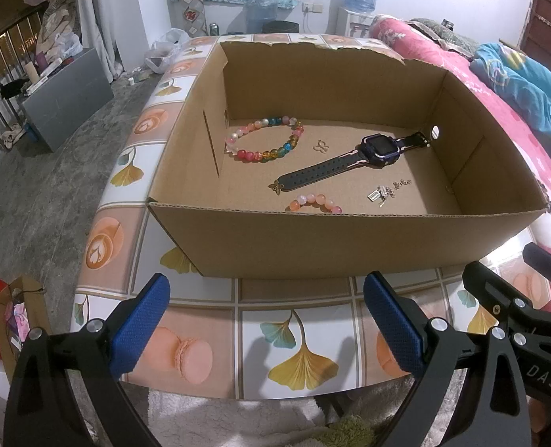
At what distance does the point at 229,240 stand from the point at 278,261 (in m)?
0.042

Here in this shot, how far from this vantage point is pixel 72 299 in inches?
23.14

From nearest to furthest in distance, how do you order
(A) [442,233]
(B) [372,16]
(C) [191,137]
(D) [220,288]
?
(A) [442,233] < (C) [191,137] < (D) [220,288] < (B) [372,16]

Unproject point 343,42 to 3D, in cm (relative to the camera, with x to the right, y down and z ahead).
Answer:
(18.7, -47.7, 49.7)

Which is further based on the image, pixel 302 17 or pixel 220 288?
pixel 302 17

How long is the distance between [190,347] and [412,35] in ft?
3.066

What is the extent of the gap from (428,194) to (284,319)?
0.699 ft

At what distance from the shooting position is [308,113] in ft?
0.949

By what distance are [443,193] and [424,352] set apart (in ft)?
0.857

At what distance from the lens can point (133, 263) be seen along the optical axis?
0.197 m

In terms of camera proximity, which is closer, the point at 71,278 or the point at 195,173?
the point at 195,173

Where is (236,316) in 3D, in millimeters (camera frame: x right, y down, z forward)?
(-31, 75, 183)

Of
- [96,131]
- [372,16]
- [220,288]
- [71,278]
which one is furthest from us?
[372,16]

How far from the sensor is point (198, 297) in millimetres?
188

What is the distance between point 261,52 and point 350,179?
0.563ft

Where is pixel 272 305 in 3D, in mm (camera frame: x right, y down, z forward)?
(-2, 66, 189)

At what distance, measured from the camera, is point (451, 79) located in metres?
0.210

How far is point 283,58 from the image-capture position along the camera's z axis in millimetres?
223

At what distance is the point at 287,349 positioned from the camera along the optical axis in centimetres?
17.1

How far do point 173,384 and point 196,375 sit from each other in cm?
2.1

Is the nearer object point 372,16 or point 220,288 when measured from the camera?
point 220,288

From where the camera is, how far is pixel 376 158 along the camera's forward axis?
0.253 metres

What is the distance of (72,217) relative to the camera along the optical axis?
2.425ft
